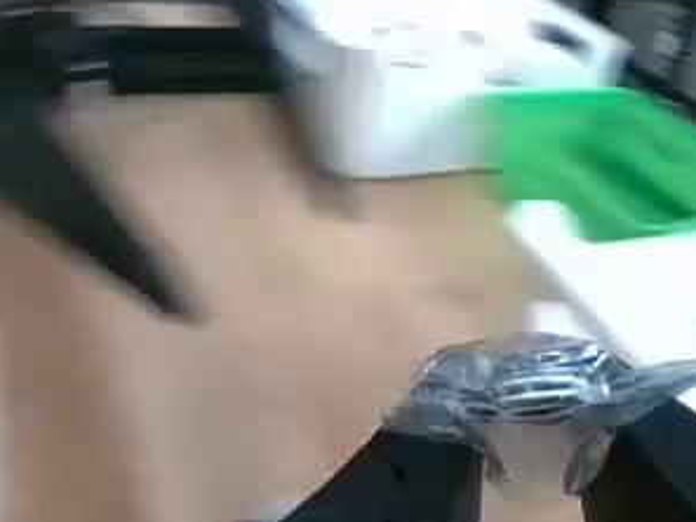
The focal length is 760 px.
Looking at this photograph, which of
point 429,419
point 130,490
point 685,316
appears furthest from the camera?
point 685,316

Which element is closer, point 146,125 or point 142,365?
point 142,365

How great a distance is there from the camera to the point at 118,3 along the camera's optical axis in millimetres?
590

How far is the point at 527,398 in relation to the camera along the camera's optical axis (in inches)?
3.34

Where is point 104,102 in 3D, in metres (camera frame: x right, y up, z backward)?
(-0.152, 0.101, -0.509)

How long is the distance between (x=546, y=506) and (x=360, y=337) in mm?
111

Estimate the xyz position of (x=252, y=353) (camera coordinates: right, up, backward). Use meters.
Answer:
(-0.038, -0.038, -0.324)

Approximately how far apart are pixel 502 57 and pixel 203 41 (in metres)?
0.216

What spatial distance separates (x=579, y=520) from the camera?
0.858ft

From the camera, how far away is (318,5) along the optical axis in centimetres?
50.1

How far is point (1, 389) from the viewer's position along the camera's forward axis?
29.7 centimetres

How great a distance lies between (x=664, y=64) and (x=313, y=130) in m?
3.288

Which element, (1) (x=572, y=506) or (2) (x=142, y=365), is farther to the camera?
(2) (x=142, y=365)

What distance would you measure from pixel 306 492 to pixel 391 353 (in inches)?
3.21

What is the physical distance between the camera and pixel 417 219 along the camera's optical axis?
42.5cm

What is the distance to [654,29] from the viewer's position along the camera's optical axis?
356.2 cm

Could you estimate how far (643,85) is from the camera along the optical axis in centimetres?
312.7

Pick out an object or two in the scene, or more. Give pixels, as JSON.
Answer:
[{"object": "small crumpled silvery packet", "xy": [534, 389]}]
